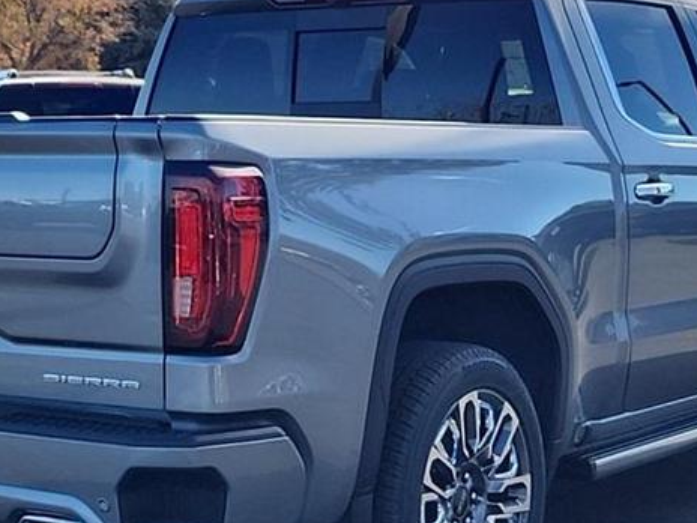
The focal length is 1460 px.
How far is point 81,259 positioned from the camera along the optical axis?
350 cm

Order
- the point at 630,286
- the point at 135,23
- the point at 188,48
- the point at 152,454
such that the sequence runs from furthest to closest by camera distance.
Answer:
the point at 135,23
the point at 188,48
the point at 630,286
the point at 152,454

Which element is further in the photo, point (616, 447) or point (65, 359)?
point (616, 447)

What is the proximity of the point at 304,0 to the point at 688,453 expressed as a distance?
3.15 m

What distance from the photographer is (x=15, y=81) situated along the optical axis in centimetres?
1131

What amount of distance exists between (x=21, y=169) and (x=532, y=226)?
5.21 feet

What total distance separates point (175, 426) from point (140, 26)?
43.6 metres

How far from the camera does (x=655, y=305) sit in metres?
5.08

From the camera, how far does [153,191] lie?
11.2ft

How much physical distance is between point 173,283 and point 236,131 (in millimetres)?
403

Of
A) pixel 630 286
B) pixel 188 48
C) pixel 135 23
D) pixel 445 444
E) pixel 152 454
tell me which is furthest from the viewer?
pixel 135 23

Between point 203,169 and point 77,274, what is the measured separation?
412mm

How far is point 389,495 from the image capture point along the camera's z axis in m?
3.93

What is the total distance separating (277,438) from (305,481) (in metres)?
0.17

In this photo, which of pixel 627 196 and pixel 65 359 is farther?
pixel 627 196

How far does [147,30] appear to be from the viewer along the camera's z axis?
45456 millimetres

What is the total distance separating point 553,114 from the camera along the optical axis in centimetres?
491

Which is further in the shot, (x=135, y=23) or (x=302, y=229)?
(x=135, y=23)

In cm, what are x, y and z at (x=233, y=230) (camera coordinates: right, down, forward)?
(-27, -7, 344)

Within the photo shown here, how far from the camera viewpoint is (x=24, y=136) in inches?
141

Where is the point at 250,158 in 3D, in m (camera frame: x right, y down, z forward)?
(-0.24, -0.25, 3.48)

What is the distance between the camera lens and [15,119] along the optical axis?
12.1ft

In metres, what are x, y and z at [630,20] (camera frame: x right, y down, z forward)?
(1.05, -0.90, 5.42)
